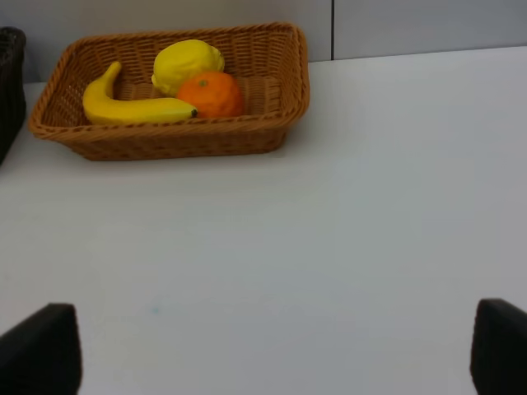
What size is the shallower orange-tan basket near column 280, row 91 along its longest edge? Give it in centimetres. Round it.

30 centimetres end to end.

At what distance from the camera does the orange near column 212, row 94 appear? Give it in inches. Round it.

Depth: 21 inches.

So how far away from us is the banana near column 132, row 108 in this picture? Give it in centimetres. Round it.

Maybe 54 centimetres.

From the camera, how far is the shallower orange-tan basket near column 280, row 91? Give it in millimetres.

It's about 612 millimetres away.

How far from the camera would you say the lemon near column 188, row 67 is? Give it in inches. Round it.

Looks like 22 inches.

